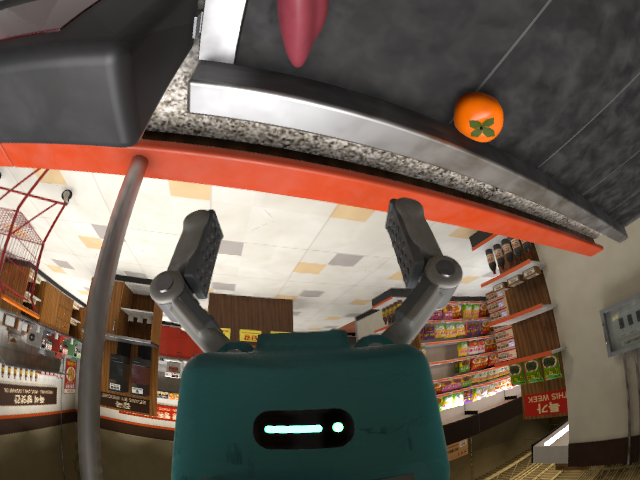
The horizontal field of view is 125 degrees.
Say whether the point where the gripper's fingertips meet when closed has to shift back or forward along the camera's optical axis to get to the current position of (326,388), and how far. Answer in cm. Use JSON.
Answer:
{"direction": "back", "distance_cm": 6.7}

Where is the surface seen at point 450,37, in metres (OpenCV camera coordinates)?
(0.149, -0.231, 0.255)

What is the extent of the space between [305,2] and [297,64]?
0.265 feet

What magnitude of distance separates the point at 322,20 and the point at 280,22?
0.134 ft

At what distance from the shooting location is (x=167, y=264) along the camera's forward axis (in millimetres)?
3017

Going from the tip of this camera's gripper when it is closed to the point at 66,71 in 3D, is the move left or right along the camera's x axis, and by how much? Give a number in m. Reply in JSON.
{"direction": "left", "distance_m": 0.156}

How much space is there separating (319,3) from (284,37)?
0.050 m

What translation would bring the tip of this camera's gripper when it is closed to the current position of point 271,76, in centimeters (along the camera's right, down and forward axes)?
(-4.8, -17.8, 17.8)

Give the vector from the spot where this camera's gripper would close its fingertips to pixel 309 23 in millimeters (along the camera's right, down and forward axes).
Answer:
(-2, -188, 97)

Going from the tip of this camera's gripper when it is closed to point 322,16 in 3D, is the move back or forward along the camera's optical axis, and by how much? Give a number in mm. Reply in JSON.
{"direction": "forward", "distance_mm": 104}

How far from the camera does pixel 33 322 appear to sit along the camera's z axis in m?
2.823

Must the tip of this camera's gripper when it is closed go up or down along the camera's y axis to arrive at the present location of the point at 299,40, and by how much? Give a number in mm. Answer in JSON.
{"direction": "up", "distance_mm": 178}

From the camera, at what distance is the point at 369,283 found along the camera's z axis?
12.406ft

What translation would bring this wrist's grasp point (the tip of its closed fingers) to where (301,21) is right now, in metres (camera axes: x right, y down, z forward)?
(-0.009, -0.184, 0.091)

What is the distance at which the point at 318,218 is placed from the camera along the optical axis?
2.298 meters

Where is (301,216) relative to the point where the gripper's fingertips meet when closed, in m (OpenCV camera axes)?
(-0.136, -0.172, 2.142)

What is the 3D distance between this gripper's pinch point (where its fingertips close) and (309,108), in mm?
231

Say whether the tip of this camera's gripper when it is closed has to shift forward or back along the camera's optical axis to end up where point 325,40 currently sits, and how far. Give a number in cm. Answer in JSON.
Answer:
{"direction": "forward", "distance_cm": 14.9}

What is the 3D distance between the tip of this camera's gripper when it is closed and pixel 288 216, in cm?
215.4

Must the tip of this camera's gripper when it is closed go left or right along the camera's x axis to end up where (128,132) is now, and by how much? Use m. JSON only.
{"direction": "left", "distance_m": 0.137}
